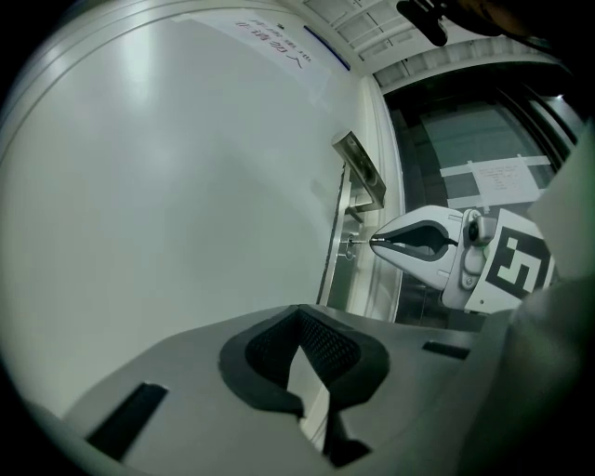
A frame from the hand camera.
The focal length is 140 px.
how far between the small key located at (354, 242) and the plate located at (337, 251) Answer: 4.4cm
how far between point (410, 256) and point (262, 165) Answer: 19.2cm
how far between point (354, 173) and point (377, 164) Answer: 19.9cm
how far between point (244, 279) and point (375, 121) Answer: 53.9cm
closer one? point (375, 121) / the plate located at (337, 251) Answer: The plate located at (337, 251) is closest.
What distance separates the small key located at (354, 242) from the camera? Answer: It's 21.7cm away.
